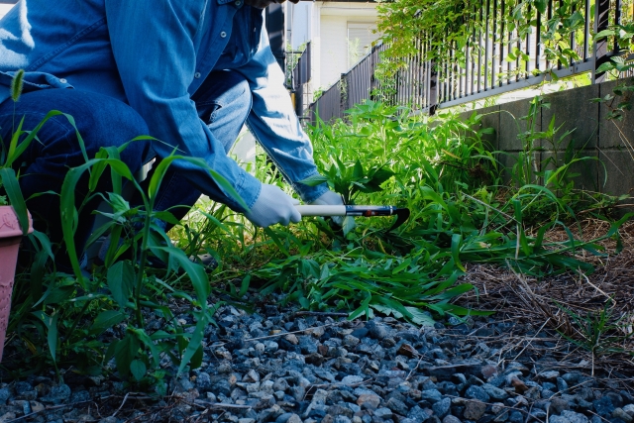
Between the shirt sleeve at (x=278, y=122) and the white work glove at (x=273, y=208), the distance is 1.3 feet.
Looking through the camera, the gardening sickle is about 6.3 feet away.
